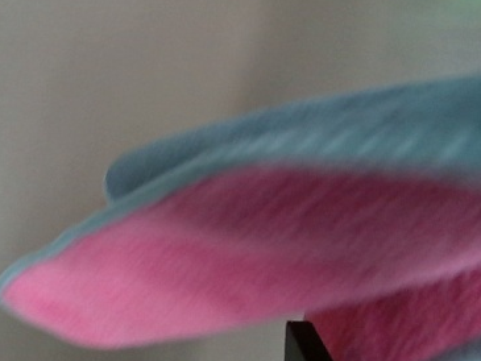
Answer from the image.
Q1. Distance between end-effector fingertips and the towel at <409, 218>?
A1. 93 mm

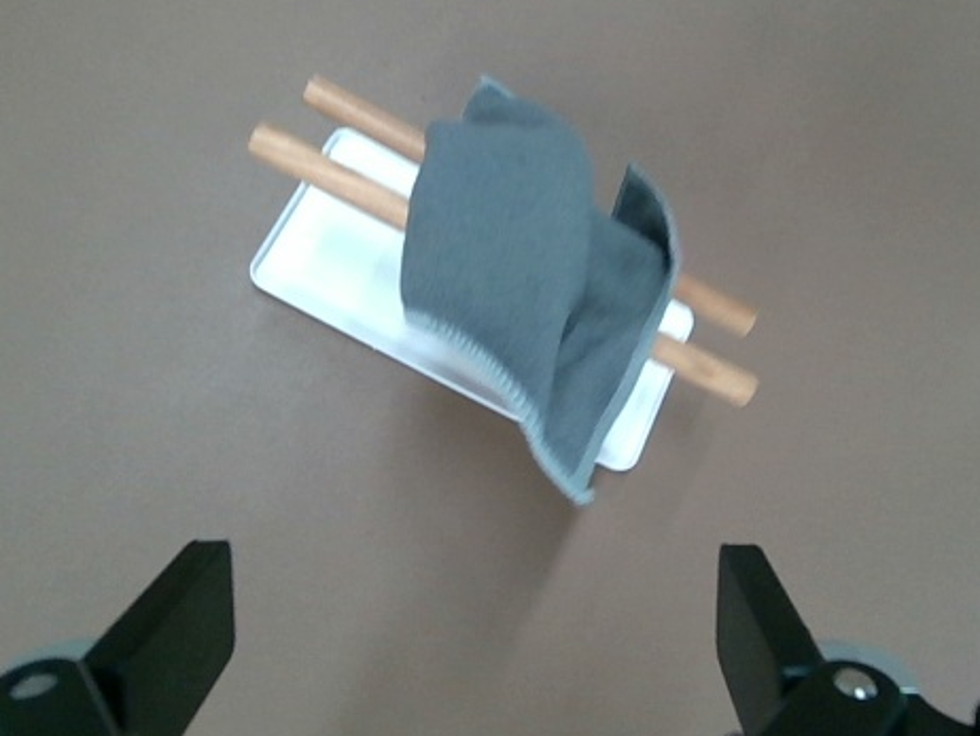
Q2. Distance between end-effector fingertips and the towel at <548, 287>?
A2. 174 mm

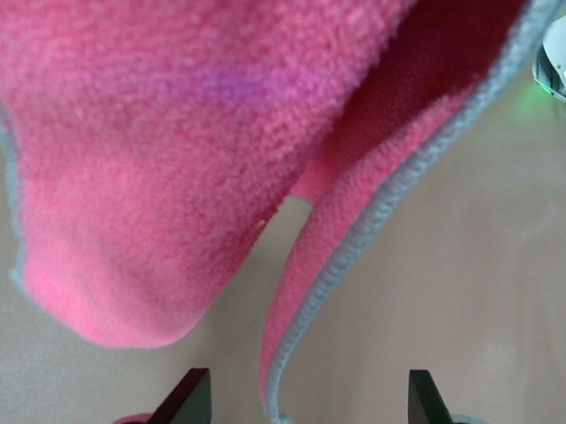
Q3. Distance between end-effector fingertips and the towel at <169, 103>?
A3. 121 mm

